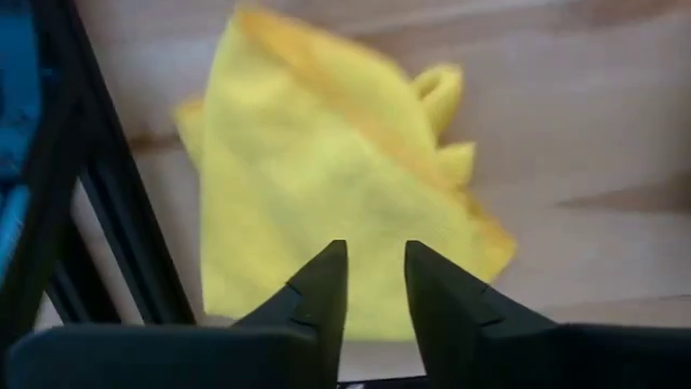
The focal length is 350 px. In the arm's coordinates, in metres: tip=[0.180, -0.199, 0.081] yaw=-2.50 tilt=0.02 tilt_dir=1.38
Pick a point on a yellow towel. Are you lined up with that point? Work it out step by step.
Yellow towel: pixel (313, 128)
Spot straight below the gripper: (371, 191)
Gap right in the picture ≈ -0.027 m
Gap up in the picture ≈ 0.029 m
Picture right, in the arm's axes = (cos(yaw), sin(yaw)) = (cos(-2.50), sin(-2.50)) = (-0.801, -0.598)
Picture up, in the arm's axes = (-sin(yaw), cos(yaw)) = (0.598, -0.801)
Move = gap right × picture right + gap up × picture up = -0.027 × (-0.801, -0.598) + 0.029 × (0.598, -0.801) = (0.039, -0.007) m
New position = tip + move = (0.180, -0.199) + (0.039, -0.007) = (0.219, -0.206) m
Length of the move = √(0.039² + (-0.007)²) = 0.040 m
Lined up (within 0.02 m)? 0.040 ≥ 0.02, so no
